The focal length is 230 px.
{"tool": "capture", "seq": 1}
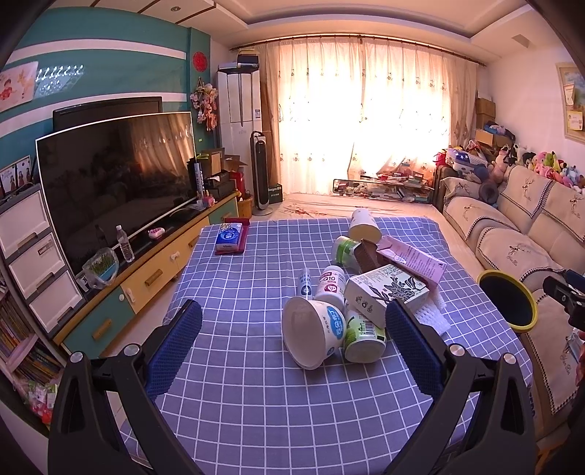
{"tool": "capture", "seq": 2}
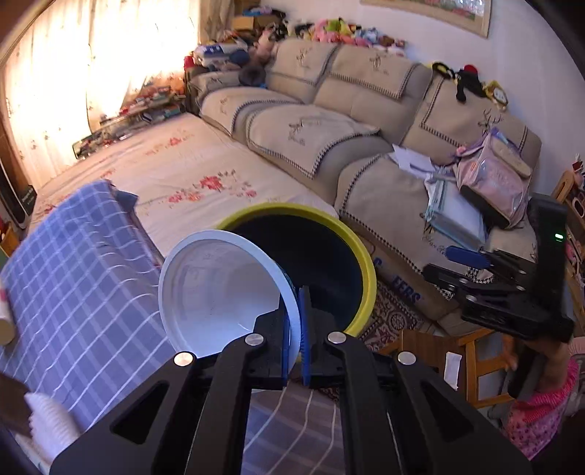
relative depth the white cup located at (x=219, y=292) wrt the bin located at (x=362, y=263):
-181 mm
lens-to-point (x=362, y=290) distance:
294 mm
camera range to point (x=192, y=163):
1266 mm
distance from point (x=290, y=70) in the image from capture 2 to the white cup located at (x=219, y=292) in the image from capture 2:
1987 mm
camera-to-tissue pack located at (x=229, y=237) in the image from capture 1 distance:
515 mm
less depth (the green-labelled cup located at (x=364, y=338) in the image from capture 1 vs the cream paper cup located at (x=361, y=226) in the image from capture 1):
the green-labelled cup
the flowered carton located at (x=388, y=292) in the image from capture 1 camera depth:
267 mm
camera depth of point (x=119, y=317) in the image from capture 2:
174 mm
